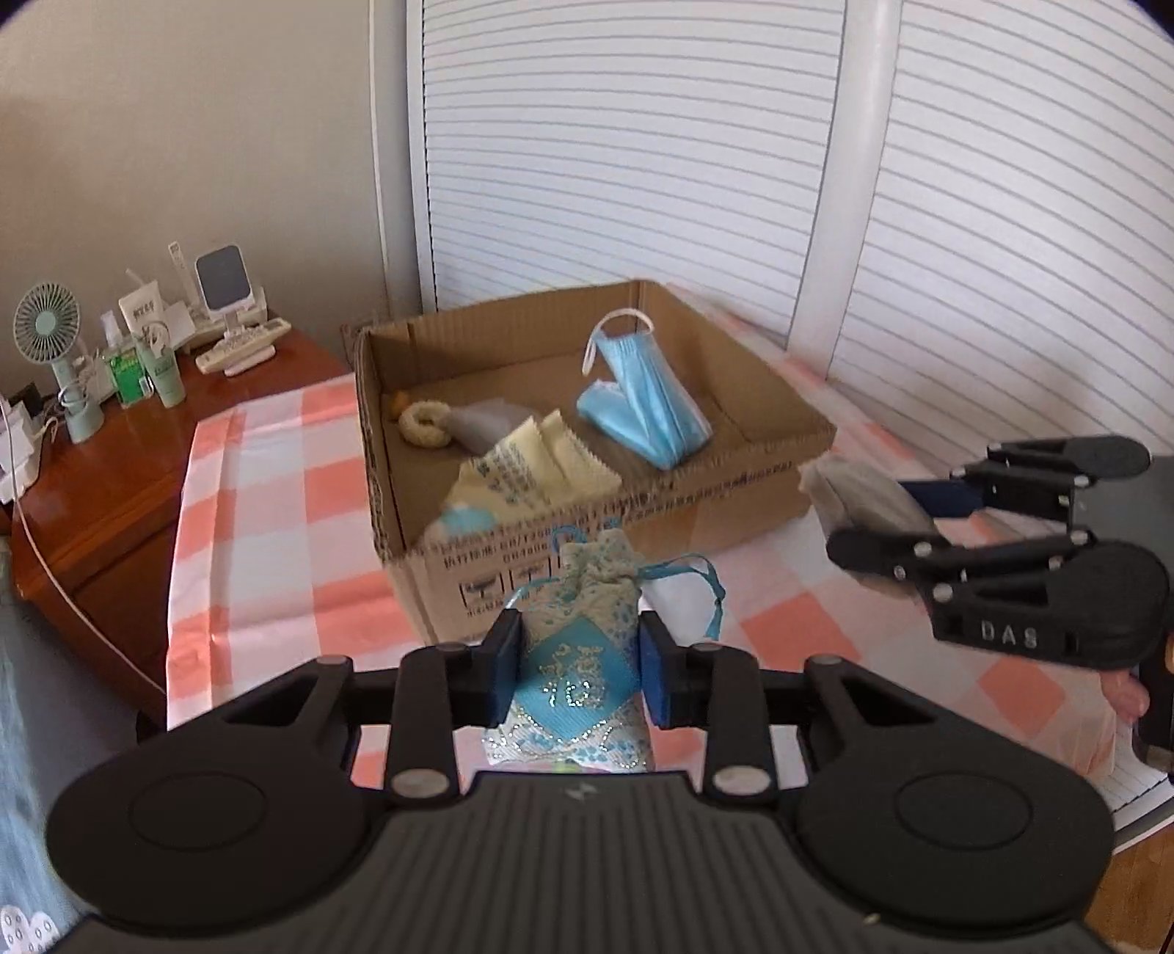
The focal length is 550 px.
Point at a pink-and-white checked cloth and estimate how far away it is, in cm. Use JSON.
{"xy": [277, 529], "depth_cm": 32.8}
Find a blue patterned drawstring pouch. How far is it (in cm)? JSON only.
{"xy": [588, 647], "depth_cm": 13.2}
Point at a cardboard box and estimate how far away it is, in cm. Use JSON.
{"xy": [588, 514], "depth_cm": 24.7}
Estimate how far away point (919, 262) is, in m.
0.391
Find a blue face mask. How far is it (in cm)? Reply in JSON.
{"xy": [644, 411], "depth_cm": 33.4}
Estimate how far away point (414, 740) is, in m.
0.069
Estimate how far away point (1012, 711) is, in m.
0.231
